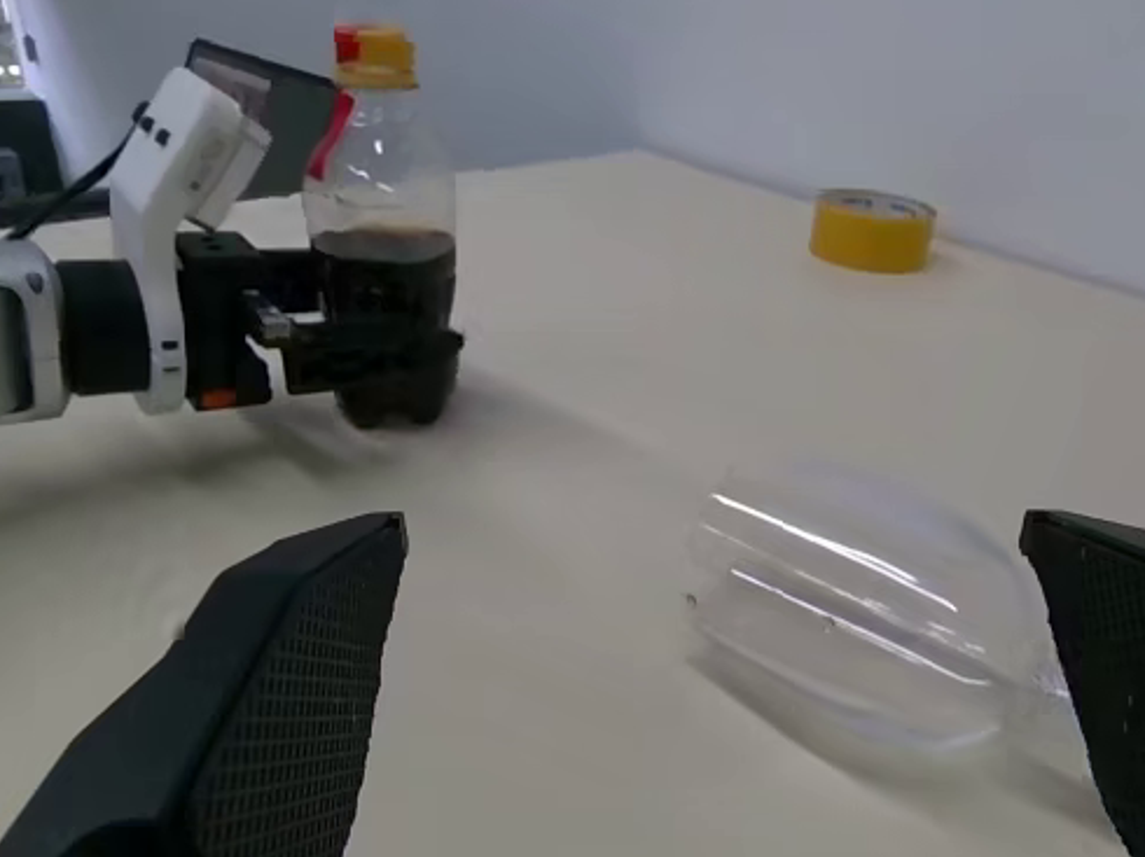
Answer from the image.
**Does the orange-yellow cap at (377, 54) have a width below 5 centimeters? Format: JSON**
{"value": true}

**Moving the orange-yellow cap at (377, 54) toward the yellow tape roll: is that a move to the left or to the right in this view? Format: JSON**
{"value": "right"}

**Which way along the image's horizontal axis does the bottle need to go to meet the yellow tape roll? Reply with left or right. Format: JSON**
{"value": "right"}

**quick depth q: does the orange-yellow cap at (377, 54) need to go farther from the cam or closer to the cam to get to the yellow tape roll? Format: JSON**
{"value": "farther"}

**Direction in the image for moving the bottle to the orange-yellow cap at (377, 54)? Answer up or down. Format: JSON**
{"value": "up"}

